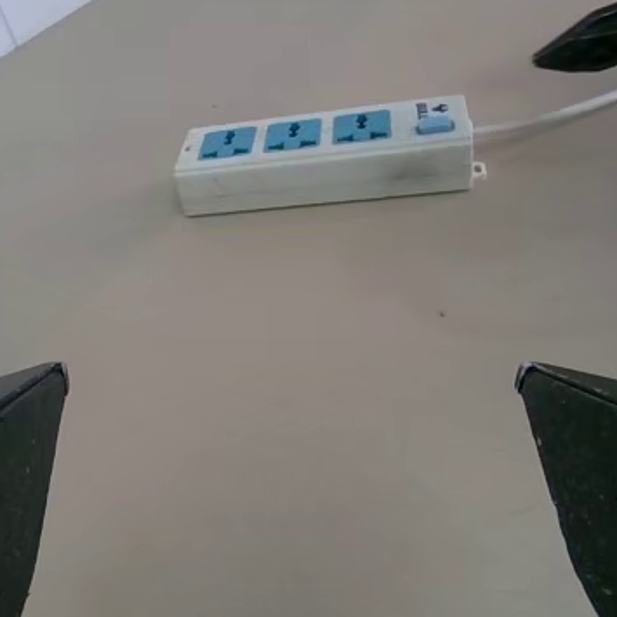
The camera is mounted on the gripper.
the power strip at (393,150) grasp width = 5.5 centimeters
